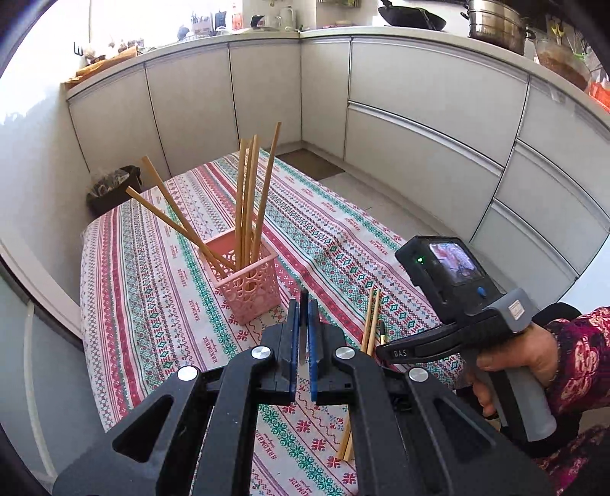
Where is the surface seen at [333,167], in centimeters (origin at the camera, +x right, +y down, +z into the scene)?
(15.7, -46.1, 125.7)

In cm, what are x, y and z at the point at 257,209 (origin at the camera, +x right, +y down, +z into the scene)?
(-10.0, -8.5, 48.1)

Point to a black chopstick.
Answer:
(304,327)

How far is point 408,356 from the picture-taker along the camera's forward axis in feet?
0.555

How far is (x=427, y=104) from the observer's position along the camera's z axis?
24.24 inches

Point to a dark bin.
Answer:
(111,187)

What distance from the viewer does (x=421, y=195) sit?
84.5cm

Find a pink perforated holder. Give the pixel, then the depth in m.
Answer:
[250, 284], 0.260 m

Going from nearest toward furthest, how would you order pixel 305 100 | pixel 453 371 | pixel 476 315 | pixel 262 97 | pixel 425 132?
pixel 476 315, pixel 453 371, pixel 425 132, pixel 262 97, pixel 305 100

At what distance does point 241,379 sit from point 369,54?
1.054 meters

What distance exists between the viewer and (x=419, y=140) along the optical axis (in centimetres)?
72.6

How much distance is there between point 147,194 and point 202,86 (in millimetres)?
674

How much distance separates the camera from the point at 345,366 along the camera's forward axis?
7.5 centimetres

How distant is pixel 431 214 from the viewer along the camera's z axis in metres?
0.845

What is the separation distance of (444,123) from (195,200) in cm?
79.5

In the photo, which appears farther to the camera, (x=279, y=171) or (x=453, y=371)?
(x=279, y=171)

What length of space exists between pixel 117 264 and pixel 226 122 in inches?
37.13

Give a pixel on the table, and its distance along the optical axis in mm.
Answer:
(133, 305), 309 mm

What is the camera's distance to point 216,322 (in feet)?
0.991

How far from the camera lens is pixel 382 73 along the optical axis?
0.682 meters

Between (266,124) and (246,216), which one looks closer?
(246,216)
